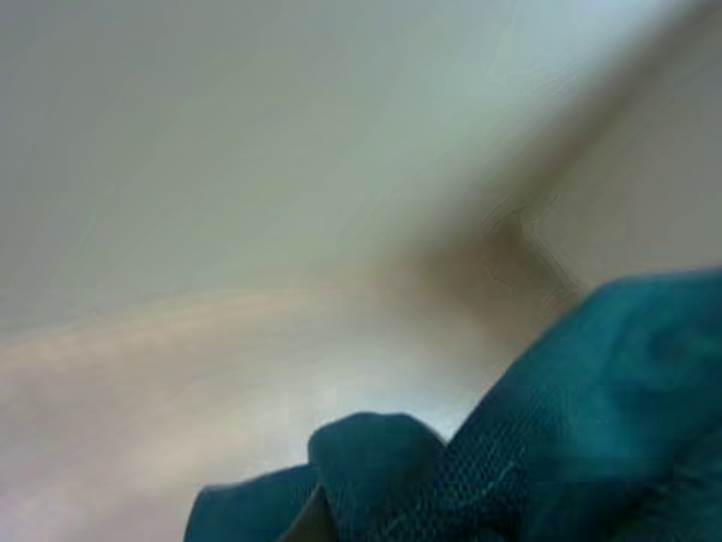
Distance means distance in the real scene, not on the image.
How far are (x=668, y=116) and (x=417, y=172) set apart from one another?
0.470 meters

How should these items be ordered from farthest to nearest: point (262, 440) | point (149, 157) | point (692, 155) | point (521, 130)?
point (692, 155) → point (521, 130) → point (262, 440) → point (149, 157)

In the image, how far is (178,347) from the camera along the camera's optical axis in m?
0.513

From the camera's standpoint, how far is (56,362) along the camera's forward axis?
45.6 centimetres

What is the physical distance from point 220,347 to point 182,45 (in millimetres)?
307

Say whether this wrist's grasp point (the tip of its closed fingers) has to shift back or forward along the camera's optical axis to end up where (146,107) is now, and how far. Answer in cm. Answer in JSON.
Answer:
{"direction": "forward", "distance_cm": 26.0}

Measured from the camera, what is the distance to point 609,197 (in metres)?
0.855

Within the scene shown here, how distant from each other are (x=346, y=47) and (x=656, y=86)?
0.627m

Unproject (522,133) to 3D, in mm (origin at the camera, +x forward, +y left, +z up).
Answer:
(702, -237, 202)

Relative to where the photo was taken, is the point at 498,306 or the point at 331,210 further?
the point at 498,306

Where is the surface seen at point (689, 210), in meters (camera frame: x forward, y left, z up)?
(0.768, -0.539, 0.100)

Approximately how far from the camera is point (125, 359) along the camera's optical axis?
483 mm

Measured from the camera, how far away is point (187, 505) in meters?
0.412

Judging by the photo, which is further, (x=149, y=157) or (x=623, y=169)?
(x=623, y=169)

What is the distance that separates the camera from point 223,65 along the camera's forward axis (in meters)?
0.363

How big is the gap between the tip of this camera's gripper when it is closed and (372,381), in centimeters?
49.0

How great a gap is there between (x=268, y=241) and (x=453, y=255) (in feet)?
1.243

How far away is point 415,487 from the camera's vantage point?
0.218 ft

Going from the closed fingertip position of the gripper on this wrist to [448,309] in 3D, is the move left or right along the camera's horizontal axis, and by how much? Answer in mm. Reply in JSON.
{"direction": "right", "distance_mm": 128}

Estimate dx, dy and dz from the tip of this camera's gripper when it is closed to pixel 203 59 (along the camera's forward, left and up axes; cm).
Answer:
(25.5, 11.5, 18.3)

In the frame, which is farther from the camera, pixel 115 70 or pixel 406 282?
pixel 406 282

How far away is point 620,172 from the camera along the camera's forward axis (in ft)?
2.734

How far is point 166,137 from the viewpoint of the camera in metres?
0.383

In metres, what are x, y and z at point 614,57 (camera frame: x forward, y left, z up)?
(0.685, -0.368, 0.309)

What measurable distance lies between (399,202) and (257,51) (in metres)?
0.326

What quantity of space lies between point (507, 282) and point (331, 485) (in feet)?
2.677

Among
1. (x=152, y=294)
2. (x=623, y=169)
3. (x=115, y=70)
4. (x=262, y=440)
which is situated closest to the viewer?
(x=115, y=70)
